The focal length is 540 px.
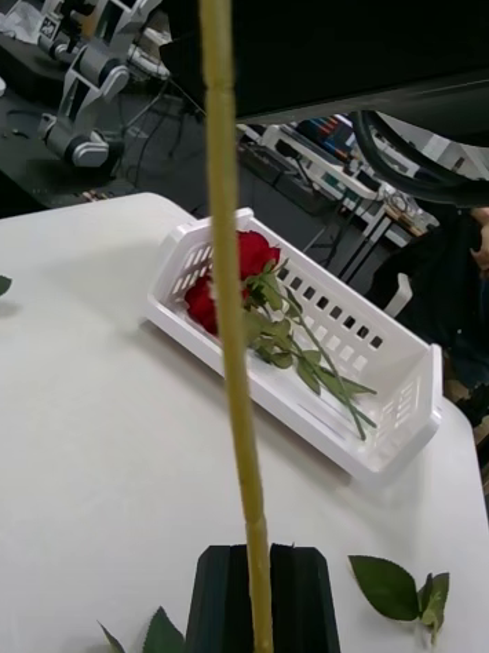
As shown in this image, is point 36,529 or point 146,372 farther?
point 146,372

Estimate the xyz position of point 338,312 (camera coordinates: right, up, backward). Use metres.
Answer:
(0.143, 0.023, -0.820)

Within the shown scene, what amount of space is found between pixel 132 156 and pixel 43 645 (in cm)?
335.4

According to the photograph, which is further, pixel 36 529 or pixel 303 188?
pixel 303 188

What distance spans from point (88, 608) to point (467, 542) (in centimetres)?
47.4

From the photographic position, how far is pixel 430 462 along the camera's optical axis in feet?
2.49

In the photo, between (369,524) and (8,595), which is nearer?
(8,595)

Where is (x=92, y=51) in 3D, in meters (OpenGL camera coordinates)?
(-0.604, 1.097, -2.101)

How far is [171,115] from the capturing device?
14.633 feet

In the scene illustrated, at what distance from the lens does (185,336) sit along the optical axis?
0.62 m

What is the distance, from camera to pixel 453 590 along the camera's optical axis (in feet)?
1.86

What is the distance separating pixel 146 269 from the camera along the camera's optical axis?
0.77 m

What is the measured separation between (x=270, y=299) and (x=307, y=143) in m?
2.51

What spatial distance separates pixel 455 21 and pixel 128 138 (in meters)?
3.79

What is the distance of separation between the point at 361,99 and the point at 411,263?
5.984 feet

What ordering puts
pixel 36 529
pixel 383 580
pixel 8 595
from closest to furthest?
pixel 8 595, pixel 36 529, pixel 383 580

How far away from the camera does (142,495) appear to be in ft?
1.49

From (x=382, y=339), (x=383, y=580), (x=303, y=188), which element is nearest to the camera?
(x=383, y=580)

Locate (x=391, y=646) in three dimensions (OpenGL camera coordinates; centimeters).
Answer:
(12.5, -27.0, -46.5)

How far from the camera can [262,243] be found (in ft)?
2.29

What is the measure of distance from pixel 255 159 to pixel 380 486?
415.6 centimetres

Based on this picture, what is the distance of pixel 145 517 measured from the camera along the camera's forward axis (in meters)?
0.44

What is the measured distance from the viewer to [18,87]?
11.110 feet
